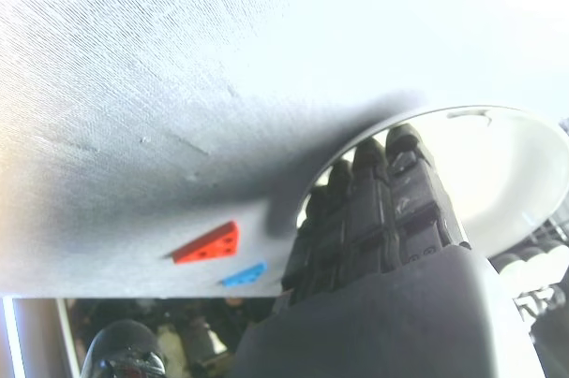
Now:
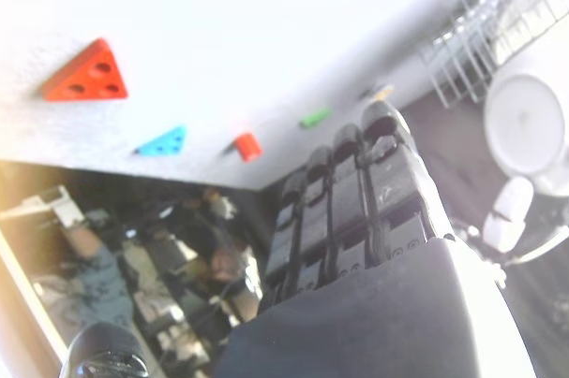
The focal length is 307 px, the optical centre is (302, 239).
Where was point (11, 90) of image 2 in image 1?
[150, 256]
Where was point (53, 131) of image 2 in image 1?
[165, 277]
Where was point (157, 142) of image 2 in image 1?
[240, 276]
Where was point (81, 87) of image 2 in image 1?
[205, 253]
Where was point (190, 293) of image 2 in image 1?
out of view
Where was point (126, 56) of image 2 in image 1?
[244, 228]
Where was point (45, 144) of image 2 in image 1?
[154, 285]
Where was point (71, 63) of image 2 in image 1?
[203, 237]
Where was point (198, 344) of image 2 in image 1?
out of view
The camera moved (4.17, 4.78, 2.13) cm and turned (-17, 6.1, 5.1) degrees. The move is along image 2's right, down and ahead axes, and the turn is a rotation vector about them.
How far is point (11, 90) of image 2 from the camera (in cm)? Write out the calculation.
In image 1: (150, 256)
Lens distortion: too large to triangulate
Estimated depth ≈ 17.2 cm
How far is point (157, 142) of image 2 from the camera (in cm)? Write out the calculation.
In image 1: (240, 276)
Lens distortion: small
Corrected for the turn = (240, 276) rotated by (17, -6.1, -5.1) degrees = (204, 191)
Disparity in y = 191 - 142 = 49 px
Pixels from centre = 191 - 239 = -48 px
Depth = (focal length × move down - pixels from centre × move ahead) / disparity = (307 × 4.78 - (-48) × 2.13) / 49 = (1467.46 - (-102.24)) / 49 = 1569.7 / 49 = 32.0 cm
